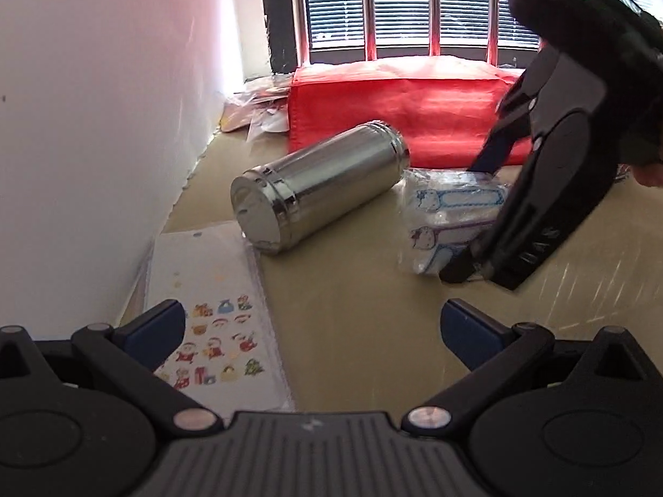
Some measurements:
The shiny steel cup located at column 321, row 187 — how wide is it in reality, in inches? Probably around 2.3 inches.
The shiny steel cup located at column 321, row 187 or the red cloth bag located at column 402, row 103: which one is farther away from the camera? It's the red cloth bag.
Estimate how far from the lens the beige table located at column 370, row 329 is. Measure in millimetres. The camera is 222 millimetres from the beige table located at column 370, row 329.
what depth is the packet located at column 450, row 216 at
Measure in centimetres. Roughly 22.0 centimetres.
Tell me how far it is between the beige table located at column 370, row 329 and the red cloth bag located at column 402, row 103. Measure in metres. Just about 0.336 metres.
